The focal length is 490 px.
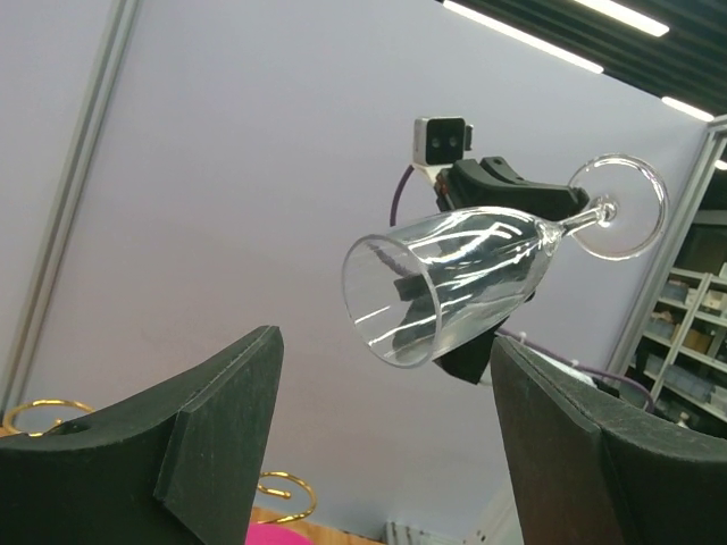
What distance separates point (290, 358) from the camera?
2.962 feet

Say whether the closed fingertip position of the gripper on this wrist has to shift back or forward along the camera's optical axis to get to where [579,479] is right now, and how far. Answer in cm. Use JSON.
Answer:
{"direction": "back", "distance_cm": 7.1}

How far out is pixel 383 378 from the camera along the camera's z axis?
2.995 ft

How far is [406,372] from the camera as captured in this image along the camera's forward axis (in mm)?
912

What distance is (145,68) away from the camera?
2.694ft

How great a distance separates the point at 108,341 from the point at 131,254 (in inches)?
6.44

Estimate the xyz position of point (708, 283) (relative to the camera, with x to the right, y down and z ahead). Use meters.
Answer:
(3.293, 0.102, 4.492)

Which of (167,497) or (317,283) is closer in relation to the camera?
(167,497)

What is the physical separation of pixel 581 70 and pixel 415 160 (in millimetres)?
563

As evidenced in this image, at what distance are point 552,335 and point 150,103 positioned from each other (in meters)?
0.81

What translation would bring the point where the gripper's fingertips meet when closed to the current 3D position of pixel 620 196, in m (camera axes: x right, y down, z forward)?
(0.160, -0.069, 0.160)

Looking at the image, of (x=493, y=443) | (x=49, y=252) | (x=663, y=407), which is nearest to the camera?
(x=49, y=252)

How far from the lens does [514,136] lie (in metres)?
0.85

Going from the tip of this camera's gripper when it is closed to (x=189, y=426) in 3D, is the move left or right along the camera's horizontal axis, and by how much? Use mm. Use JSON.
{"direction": "left", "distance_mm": 35}

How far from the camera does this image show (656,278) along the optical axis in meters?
0.86

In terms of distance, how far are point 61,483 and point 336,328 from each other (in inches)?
33.40

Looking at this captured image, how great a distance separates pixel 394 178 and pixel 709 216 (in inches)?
210.21

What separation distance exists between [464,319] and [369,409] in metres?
0.77

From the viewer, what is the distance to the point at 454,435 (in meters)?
0.93

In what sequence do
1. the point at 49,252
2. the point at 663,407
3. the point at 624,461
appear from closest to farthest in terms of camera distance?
the point at 624,461 → the point at 49,252 → the point at 663,407

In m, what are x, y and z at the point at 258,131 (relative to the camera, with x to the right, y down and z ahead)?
(-0.177, -0.239, 0.841)

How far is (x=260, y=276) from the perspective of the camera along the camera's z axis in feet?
2.88

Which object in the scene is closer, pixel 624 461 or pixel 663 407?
pixel 624 461

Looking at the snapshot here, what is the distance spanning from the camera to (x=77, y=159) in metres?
0.82

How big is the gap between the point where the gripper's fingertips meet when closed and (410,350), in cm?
4.1

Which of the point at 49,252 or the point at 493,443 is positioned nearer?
the point at 49,252

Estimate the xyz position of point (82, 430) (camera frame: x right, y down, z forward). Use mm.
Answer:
(-41, 23, 73)
